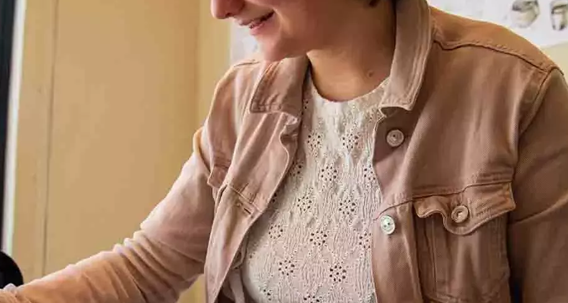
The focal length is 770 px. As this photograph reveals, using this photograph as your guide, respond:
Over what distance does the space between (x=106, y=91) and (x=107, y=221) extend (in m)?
0.34

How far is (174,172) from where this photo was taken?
2.16 metres

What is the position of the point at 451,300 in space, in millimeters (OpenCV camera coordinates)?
(175, 158, 836)

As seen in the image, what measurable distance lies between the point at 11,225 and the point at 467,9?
1.15m

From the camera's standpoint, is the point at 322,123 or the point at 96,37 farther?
the point at 96,37

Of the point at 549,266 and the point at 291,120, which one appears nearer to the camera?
the point at 549,266

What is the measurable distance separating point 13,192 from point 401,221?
49.5 inches

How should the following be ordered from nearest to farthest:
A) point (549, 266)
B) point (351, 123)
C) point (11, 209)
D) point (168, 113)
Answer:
point (549, 266) < point (351, 123) < point (11, 209) < point (168, 113)

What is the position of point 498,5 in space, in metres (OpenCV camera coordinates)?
(0.40, -0.28, 1.49)

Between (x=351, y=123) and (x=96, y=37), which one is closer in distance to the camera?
(x=351, y=123)

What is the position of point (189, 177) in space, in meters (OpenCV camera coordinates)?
(-0.13, 0.04, 1.05)

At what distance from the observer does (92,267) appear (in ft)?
3.20

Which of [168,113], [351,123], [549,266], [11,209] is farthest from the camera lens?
[168,113]

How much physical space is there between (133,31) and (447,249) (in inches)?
57.0

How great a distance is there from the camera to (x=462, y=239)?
0.83 m

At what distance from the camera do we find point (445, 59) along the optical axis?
0.91 meters

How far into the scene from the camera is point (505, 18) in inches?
57.9

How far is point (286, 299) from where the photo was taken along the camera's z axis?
929mm

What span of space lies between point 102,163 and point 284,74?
1.09m

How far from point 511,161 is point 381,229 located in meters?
0.15

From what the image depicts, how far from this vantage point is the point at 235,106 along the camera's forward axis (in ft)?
3.46

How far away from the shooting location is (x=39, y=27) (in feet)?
6.24

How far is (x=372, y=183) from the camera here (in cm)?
91
